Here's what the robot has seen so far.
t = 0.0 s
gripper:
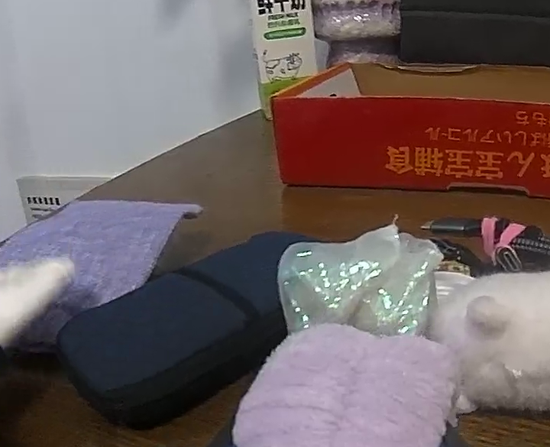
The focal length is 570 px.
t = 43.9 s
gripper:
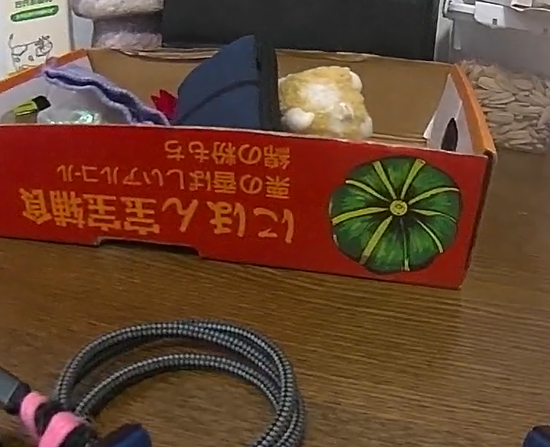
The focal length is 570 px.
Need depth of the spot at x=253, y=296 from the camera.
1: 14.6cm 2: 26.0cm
2
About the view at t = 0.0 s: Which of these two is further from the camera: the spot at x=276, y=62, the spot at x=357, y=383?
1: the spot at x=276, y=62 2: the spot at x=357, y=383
1
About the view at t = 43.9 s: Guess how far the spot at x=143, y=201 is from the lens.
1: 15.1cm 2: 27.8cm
2
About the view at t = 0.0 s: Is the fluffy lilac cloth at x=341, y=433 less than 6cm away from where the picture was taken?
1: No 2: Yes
1
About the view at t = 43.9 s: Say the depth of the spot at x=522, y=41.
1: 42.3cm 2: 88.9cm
1
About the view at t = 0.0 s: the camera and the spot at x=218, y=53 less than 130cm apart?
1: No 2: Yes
2
